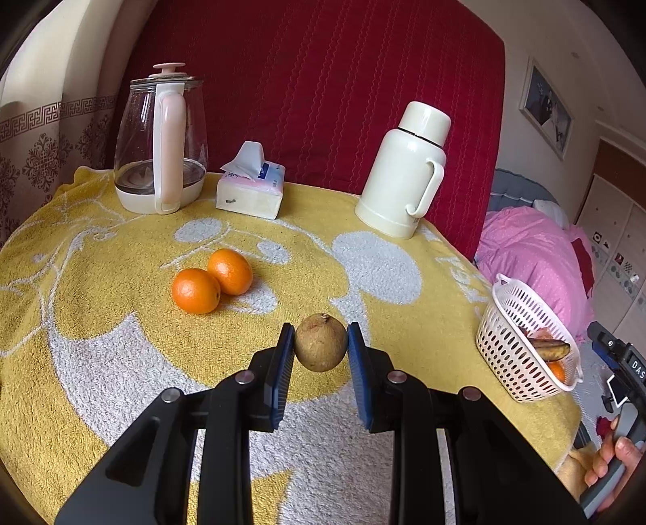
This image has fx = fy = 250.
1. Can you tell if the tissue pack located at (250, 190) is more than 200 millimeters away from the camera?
Yes.
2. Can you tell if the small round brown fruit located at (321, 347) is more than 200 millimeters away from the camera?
No.
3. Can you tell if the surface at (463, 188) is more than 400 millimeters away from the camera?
Yes.
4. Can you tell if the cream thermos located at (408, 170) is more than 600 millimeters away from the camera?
No.
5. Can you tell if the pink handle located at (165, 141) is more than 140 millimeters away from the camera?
Yes.
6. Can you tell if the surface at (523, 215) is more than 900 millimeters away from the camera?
Yes.
